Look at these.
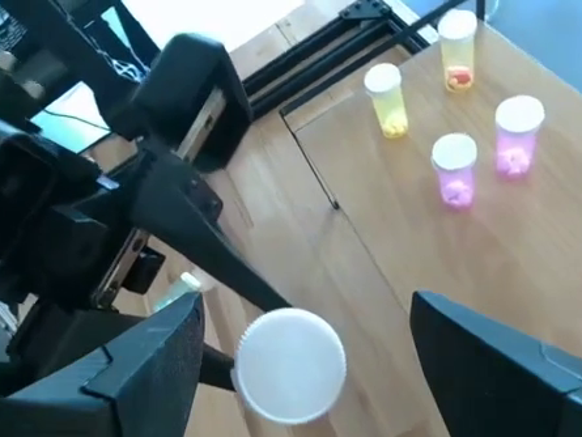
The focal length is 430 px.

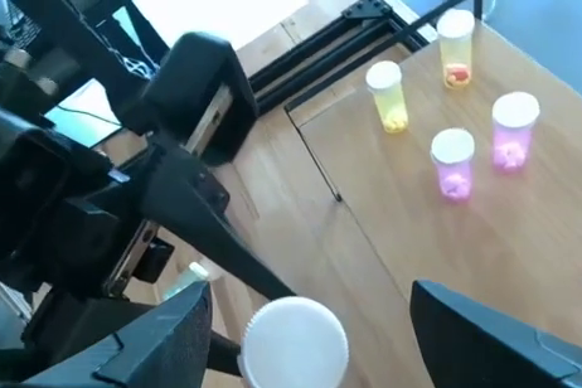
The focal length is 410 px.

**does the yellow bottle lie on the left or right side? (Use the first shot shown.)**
right

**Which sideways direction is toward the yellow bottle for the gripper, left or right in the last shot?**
right

